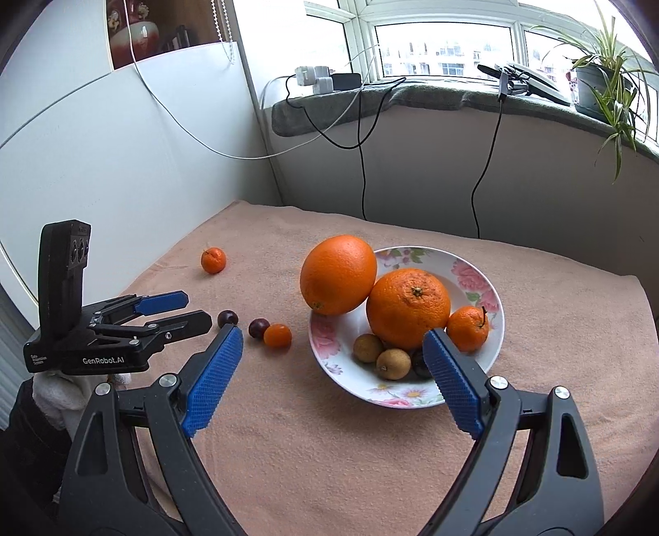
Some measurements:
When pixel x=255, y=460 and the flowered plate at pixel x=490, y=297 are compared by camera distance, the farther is the flowered plate at pixel x=490, y=297.
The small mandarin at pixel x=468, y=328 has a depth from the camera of 16.9cm.
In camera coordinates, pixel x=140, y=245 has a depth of 38.0cm.
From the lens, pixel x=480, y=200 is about 39.6cm away.
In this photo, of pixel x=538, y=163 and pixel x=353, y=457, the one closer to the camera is pixel x=353, y=457.
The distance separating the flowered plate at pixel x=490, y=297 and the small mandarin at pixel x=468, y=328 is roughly 6.1cm.
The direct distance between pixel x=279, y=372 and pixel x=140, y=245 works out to 37.3cm.
